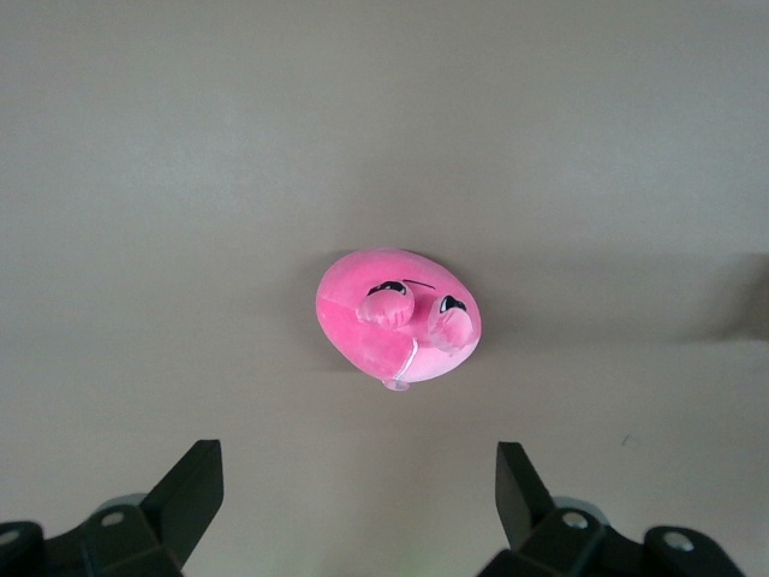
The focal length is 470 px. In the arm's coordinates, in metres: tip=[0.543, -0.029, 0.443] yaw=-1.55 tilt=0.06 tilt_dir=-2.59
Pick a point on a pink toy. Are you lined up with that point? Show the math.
Pink toy: pixel (397, 313)
Spot straight below the gripper: (369, 294)
Offset right in the image ≈ 0.027 m
Offset up in the image ≈ 0.008 m (measured in the arm's xy plane; from this camera angle, the point appears below the landing spot)
Image right, in the arm's axes = (cos(yaw), sin(yaw)) = (cos(-1.55), sin(-1.55)) = (0.021, -1.000)
Image up, in the arm's axes = (-sin(yaw), cos(yaw)) = (1.000, 0.021)
Move = offset right × image right + offset up × image up = 0.027 × (0.021, -1.000) + 0.008 × (1.000, 0.021) = (0.009, -0.027) m
Goal = tip + move = (0.543, -0.029) + (0.009, -0.027) = (0.552, -0.056) m
Distance to move = √(0.009² + (-0.027)²) = 0.028 m
Lined up (within 0.02 m)? 0.028 ≥ 0.02, so no
